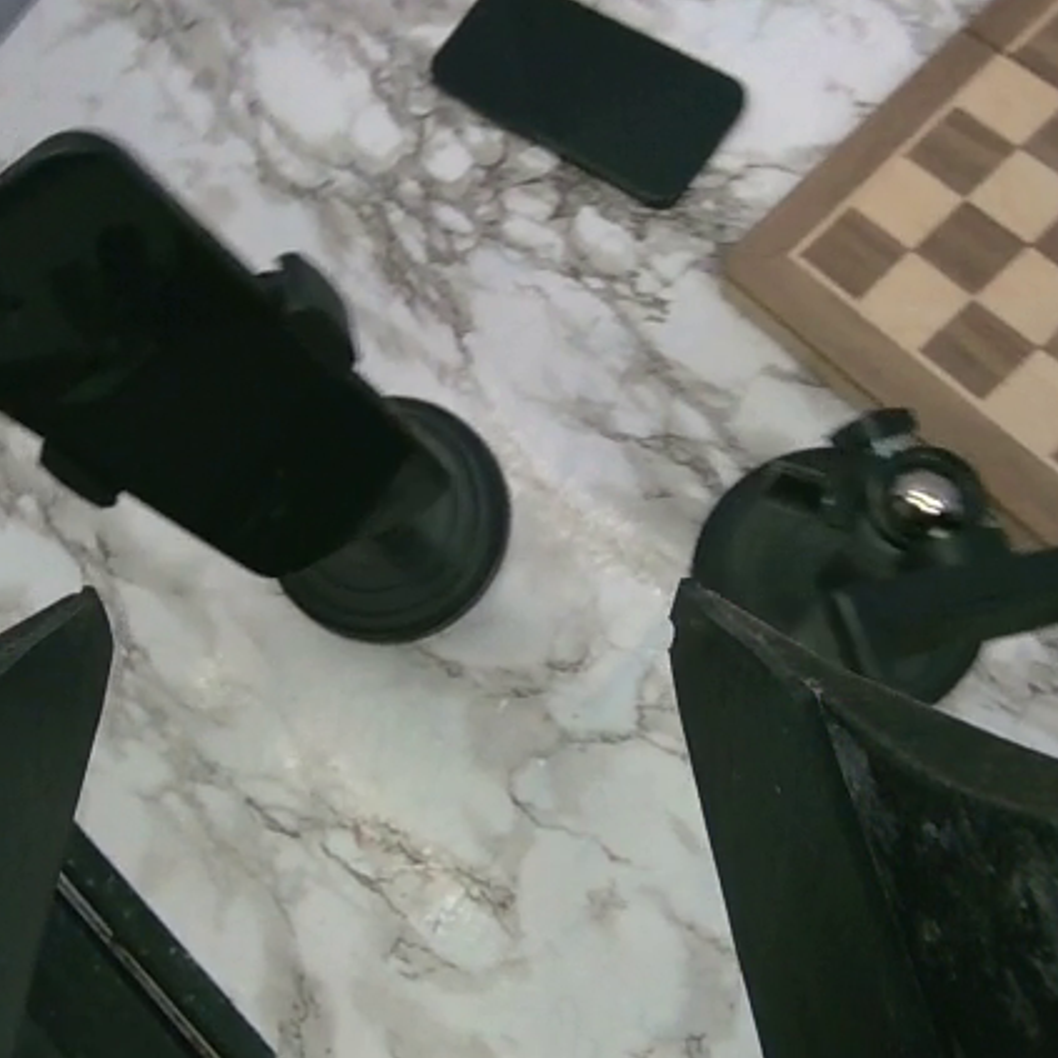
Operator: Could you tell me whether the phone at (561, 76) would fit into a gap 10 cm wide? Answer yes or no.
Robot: yes
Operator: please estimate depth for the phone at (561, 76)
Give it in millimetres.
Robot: I'd say 474 mm.
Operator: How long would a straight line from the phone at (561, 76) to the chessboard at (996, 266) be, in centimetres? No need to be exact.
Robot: The distance is about 21 cm.
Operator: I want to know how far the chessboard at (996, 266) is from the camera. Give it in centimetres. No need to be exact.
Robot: Estimated at 38 cm.
